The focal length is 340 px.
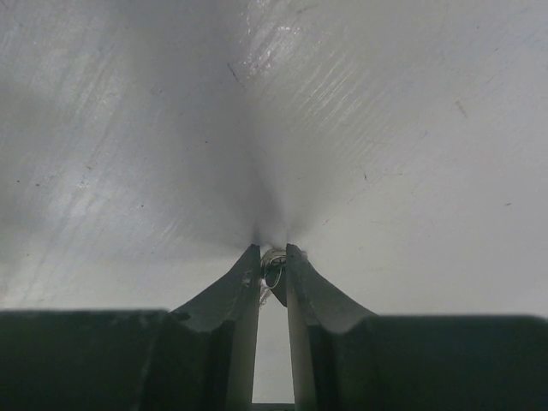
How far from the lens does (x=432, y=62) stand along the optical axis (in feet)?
0.36

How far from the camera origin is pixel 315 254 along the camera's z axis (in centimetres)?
16.7

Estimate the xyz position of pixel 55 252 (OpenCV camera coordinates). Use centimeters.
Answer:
(-8.3, 1.6, 12.5)

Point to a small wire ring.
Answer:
(274, 272)

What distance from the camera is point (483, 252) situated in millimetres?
210

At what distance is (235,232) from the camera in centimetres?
14.2

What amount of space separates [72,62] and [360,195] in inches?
4.42

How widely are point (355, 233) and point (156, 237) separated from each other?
0.302ft

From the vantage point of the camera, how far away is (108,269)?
0.14 m

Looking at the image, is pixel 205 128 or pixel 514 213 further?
pixel 514 213

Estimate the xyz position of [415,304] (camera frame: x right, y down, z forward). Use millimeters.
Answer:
(101, 68, 239)

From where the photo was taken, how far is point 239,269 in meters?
0.11

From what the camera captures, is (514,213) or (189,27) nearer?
(189,27)

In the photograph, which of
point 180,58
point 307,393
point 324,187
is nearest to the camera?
point 307,393

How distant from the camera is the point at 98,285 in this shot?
144 millimetres

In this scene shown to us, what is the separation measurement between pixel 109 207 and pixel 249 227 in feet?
0.18

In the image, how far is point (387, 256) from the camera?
18.5cm

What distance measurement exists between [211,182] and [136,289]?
0.07 m
